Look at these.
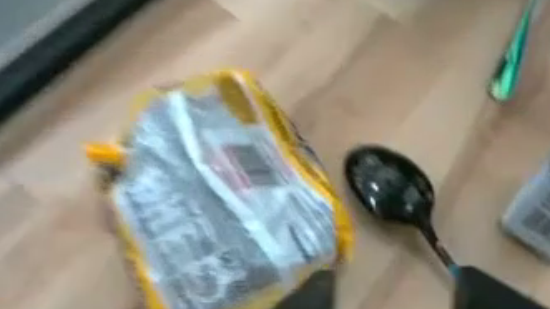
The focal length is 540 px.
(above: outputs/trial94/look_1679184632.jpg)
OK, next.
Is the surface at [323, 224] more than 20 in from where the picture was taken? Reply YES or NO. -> NO
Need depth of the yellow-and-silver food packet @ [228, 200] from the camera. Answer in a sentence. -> The distance between the lens and the yellow-and-silver food packet @ [228, 200] is 10.8 in.
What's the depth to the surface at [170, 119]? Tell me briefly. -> The depth at the surface at [170, 119] is 11.7 in.
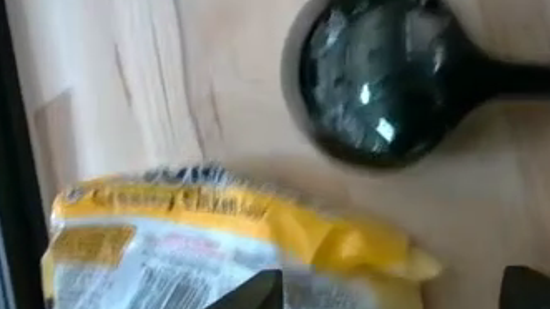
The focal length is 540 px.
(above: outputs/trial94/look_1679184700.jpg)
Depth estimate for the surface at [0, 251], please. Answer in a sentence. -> The distance between the lens and the surface at [0, 251] is 10.2 in.
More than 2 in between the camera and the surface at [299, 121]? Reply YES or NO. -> YES
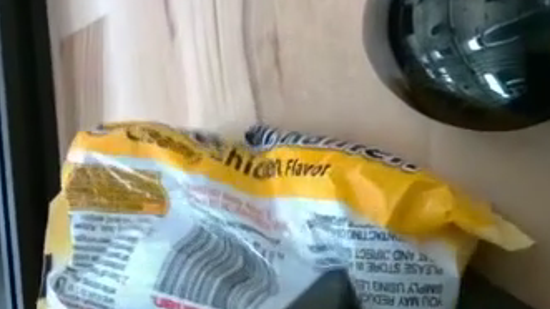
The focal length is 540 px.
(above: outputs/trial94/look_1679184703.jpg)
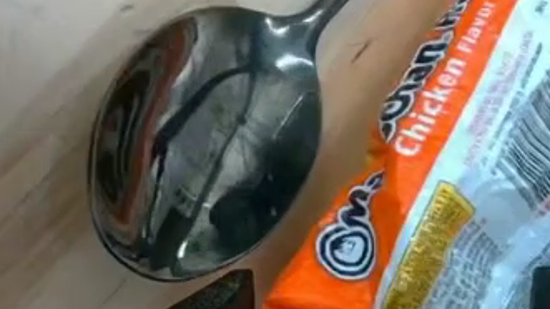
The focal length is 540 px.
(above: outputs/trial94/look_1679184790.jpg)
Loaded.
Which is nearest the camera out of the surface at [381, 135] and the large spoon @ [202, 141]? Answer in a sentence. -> Between the surface at [381, 135] and the large spoon @ [202, 141], the lens is nearest to the large spoon @ [202, 141].
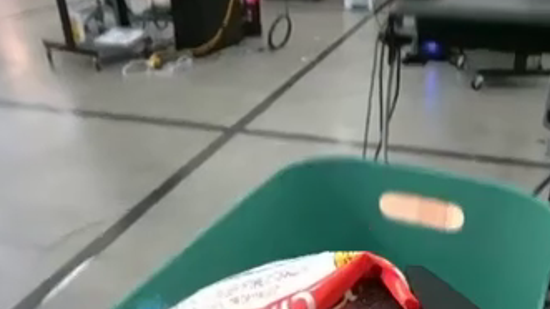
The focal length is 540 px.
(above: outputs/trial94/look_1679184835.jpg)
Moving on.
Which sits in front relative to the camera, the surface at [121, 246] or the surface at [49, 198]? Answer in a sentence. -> In this photo, of the surface at [121, 246] and the surface at [49, 198], the one closer to the camera is the surface at [121, 246].
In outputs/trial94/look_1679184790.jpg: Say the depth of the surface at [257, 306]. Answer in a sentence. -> The surface at [257, 306] lies at roughly 5.0 in from the camera.
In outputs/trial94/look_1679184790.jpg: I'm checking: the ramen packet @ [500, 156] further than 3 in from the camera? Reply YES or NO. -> YES
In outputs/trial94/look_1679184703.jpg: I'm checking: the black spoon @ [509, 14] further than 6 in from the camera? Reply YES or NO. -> NO
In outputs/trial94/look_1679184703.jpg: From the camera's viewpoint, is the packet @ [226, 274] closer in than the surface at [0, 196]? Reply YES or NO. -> YES
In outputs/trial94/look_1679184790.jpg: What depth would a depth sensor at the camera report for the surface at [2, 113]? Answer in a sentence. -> From where the picture was taken, the surface at [2, 113] is about 4.3 in away.
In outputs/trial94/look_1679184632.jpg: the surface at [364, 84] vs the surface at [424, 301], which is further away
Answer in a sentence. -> Of the surface at [364, 84] and the surface at [424, 301], the camera is farther from the surface at [364, 84].
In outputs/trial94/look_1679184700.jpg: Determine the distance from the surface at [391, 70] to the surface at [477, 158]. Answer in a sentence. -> distance from the surface at [391, 70] to the surface at [477, 158] is roughly 1.0 in
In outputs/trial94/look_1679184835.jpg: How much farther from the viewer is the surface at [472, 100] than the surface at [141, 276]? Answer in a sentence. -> The distance from the camera to the surface at [472, 100] exceeds that to the surface at [141, 276] by 52.4 in.
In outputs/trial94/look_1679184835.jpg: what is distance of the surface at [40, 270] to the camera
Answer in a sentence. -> The estimated depth of the surface at [40, 270] from the camera is 77.4 in.
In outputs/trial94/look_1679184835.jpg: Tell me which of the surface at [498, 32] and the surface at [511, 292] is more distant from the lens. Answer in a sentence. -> Between the surface at [498, 32] and the surface at [511, 292], the more distant from the lens is the surface at [498, 32].
